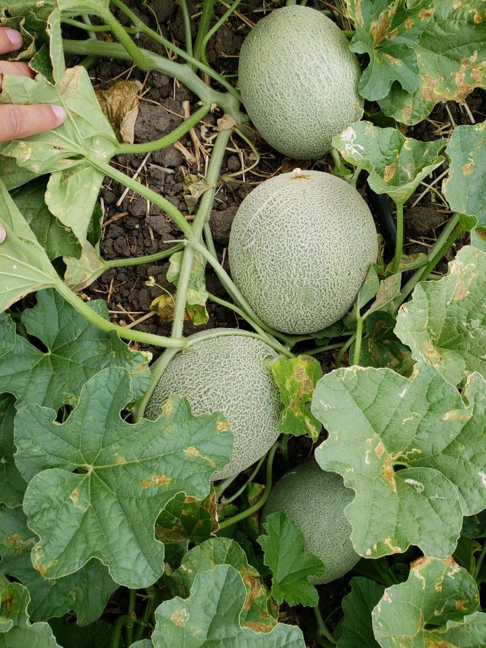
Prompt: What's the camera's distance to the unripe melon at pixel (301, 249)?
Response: That's 800 millimetres.

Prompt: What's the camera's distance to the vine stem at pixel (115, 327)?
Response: That's 755 millimetres.

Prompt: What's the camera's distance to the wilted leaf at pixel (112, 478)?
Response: That's 705 millimetres.

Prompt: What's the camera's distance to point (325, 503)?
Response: That's 834 millimetres.

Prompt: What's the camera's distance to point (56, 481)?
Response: That's 691 millimetres.

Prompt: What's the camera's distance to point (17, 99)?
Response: That's 735 millimetres.

